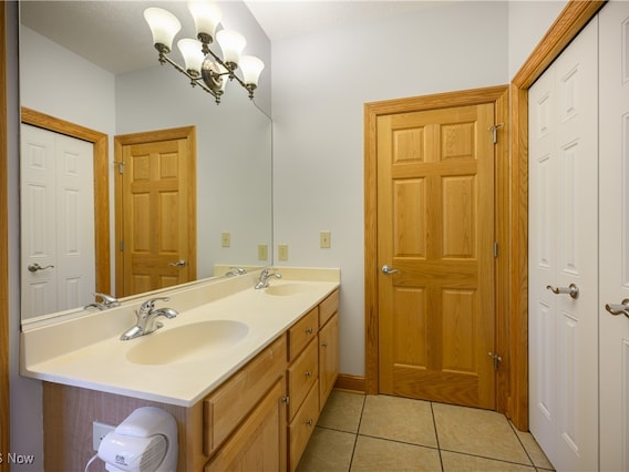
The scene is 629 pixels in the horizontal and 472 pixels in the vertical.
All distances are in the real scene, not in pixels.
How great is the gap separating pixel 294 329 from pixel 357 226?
3.13ft

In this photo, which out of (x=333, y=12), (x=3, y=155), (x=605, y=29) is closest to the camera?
(x=3, y=155)

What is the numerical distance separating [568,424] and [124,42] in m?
2.44

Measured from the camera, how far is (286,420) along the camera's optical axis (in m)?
1.07

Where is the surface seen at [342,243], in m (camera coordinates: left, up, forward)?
(-0.21, -0.05, 1.90)

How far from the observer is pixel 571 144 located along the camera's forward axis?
1077mm

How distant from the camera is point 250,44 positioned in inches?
72.2

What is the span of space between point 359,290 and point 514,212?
1065 mm

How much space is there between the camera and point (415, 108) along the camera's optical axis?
67.9 inches

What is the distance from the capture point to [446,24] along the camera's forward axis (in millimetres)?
1681

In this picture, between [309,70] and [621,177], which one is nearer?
[621,177]

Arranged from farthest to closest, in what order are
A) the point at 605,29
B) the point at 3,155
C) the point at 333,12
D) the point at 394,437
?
the point at 333,12
the point at 394,437
the point at 605,29
the point at 3,155

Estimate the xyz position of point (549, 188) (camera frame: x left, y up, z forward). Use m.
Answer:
(-1.16, 0.23, 1.23)

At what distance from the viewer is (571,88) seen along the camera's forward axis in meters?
1.08

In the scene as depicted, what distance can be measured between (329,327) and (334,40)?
6.63 ft

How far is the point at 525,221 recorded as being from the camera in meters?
1.43

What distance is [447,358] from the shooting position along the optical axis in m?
1.71

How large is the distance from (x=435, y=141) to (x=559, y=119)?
24.8 inches

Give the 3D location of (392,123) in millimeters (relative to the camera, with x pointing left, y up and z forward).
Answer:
(-546, 773, 1784)

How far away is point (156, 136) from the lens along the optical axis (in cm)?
117

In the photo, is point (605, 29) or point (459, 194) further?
point (459, 194)

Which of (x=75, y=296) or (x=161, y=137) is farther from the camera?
(x=161, y=137)

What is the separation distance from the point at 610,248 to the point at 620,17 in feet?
2.59
